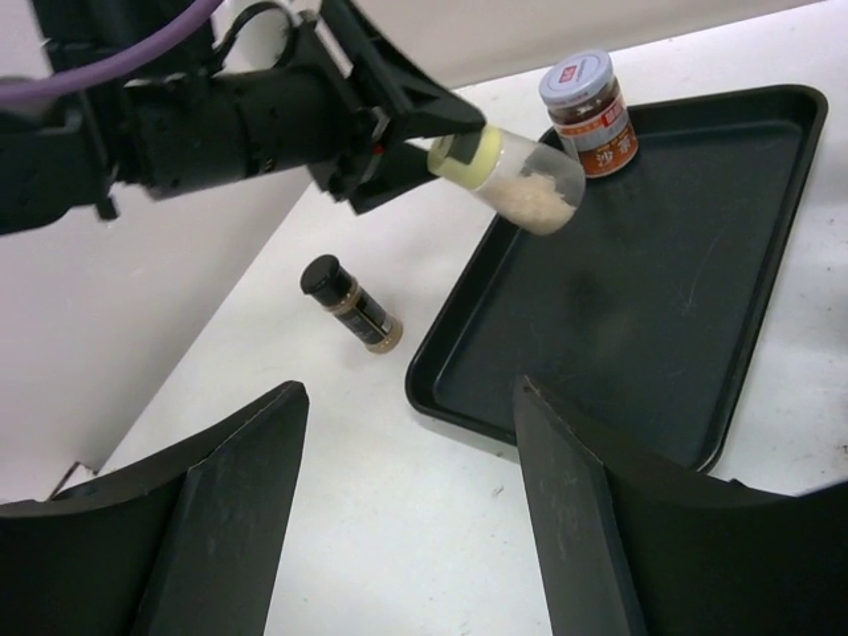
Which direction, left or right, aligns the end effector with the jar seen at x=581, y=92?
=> right
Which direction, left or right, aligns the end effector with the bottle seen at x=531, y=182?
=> right
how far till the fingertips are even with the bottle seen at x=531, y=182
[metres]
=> about 0.226m
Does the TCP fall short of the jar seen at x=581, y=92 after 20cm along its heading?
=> yes
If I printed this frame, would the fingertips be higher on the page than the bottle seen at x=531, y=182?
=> no
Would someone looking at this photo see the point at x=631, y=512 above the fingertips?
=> no
